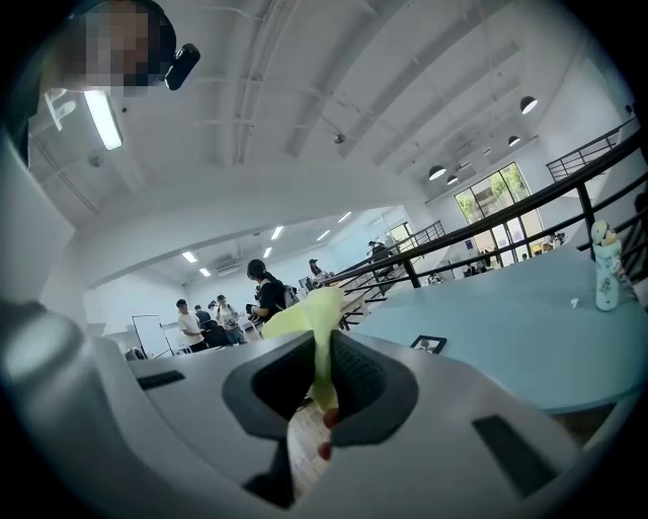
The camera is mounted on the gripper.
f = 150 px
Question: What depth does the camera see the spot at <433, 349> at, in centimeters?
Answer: 38.8 cm

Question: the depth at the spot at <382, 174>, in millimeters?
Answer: 4675 mm

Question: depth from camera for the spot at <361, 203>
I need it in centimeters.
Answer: 363.7 cm

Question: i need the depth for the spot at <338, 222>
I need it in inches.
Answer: 228.7 in

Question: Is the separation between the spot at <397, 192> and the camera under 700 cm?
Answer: yes

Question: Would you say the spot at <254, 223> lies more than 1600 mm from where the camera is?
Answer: yes

